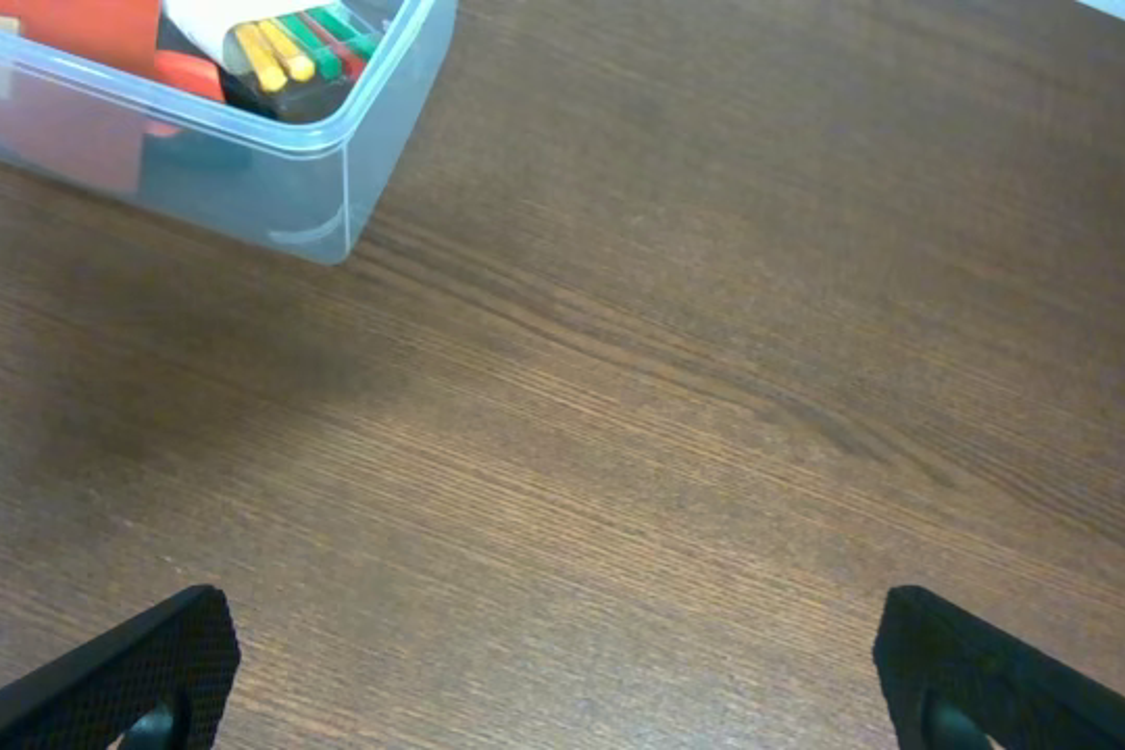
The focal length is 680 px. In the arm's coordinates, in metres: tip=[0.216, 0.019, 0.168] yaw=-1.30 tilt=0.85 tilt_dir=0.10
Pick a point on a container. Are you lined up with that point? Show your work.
Container: at (278, 184)
Where the gripper would land, going straight down: (453, 647)
Gap right in the picture ≈ -0.079 m
Gap up in the picture ≈ 0.153 m
Picture right, in the arm's axes = (cos(yaw), sin(yaw)) = (cos(-1.30), sin(-1.30)) = (0.267, -0.964)
Picture up, in the arm's axes = (-sin(yaw), cos(yaw)) = (0.964, 0.267)
Move = gap right × picture right + gap up × picture up = -0.079 × (0.267, -0.964) + 0.153 × (0.964, 0.267) = (0.126, 0.117) m
Target = tip + move = (0.216, 0.019) + (0.126, 0.117) = (0.342, 0.136) m
Distance to move = √(0.126² + 0.117²) = 0.172 m
Lined up (within 0.02 m)? 0.172 ≥ 0.02, so no
